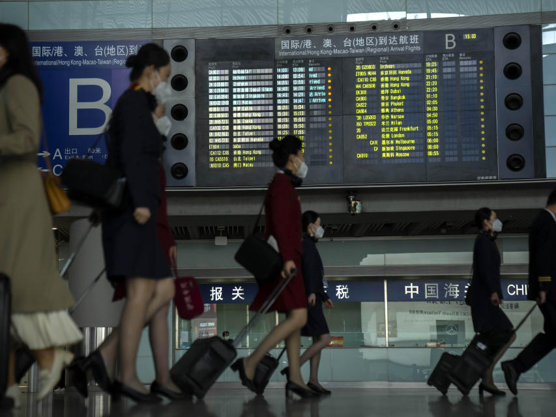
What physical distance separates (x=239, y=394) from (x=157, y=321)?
231cm

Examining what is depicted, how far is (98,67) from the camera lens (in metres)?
7.98

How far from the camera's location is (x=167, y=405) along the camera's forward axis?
330cm

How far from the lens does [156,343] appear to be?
357 cm

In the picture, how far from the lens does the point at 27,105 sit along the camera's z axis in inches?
115

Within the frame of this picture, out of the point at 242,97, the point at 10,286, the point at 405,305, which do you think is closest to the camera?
the point at 10,286

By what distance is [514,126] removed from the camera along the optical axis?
768 centimetres

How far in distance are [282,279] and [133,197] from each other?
1535 millimetres

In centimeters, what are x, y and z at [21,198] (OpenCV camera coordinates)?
(-100, -4, 286)

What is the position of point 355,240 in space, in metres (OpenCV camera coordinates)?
(1.15, 0.48, 10.91)

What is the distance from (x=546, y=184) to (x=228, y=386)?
4.43m

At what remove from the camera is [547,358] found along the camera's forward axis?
937 centimetres

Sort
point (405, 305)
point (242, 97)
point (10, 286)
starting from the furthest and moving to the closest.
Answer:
point (405, 305) → point (242, 97) → point (10, 286)

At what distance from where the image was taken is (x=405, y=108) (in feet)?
25.5

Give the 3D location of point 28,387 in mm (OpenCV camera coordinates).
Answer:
(-2987, 2141, 8785)

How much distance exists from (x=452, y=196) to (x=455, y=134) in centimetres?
81

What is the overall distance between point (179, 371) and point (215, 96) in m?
4.37

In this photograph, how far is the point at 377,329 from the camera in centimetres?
1066

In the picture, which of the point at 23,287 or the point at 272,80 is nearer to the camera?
the point at 23,287

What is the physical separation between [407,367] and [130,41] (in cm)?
521

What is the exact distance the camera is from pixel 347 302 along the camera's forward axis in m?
10.8

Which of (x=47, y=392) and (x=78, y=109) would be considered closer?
(x=47, y=392)

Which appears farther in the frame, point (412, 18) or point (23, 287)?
point (412, 18)
